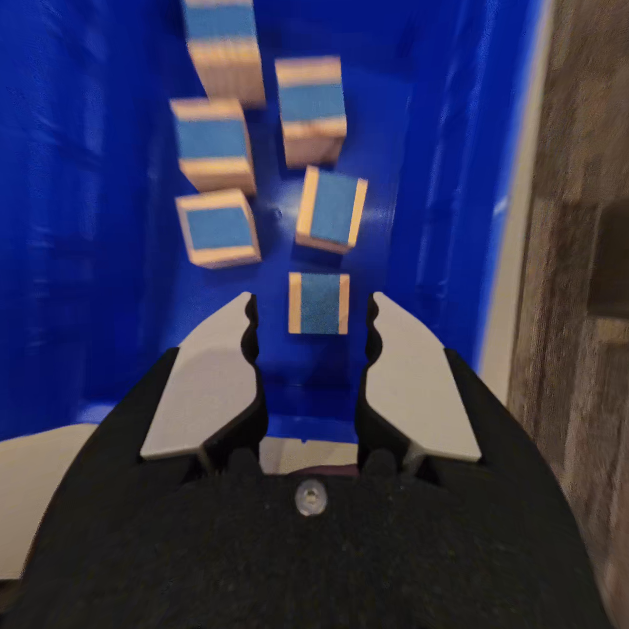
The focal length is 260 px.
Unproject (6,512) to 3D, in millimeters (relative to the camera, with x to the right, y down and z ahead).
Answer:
(-237, 152, 203)

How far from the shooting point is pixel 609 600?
1.095 meters

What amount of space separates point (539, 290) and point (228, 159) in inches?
48.04

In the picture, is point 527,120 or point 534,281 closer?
point 527,120

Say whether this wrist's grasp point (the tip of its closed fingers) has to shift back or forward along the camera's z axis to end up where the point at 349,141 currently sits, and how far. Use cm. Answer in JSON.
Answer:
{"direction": "forward", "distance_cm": 5.7}

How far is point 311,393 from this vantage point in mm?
203

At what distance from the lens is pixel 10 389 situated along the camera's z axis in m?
0.117

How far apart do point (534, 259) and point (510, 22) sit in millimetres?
1133

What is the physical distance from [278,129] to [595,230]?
1347 mm

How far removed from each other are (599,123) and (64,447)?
163.6 cm

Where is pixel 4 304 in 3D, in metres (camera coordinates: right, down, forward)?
(-0.129, -0.004, 0.110)

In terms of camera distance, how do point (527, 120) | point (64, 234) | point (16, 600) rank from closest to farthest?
point (16, 600), point (64, 234), point (527, 120)

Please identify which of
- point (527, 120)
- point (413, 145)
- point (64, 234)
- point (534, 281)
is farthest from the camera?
point (534, 281)

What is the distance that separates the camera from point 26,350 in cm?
12.1

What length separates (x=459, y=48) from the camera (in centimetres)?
14.6

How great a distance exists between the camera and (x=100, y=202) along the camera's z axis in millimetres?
150

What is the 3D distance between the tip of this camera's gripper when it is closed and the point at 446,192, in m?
0.093

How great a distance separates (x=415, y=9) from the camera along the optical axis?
0.169 meters

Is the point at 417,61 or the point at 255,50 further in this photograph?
the point at 417,61

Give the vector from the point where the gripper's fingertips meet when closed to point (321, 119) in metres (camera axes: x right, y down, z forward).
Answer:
(0.005, -0.109, 0.017)

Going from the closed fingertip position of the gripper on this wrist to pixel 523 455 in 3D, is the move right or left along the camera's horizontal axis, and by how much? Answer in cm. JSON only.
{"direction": "right", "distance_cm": 4.8}

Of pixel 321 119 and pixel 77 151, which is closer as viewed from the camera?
pixel 77 151

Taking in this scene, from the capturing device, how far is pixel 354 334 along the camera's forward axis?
0.704ft

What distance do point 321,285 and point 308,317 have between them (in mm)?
22

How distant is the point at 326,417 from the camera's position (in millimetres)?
170

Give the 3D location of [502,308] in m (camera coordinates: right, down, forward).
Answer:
(0.160, -0.005, 0.226)

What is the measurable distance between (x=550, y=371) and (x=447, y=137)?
1243 millimetres
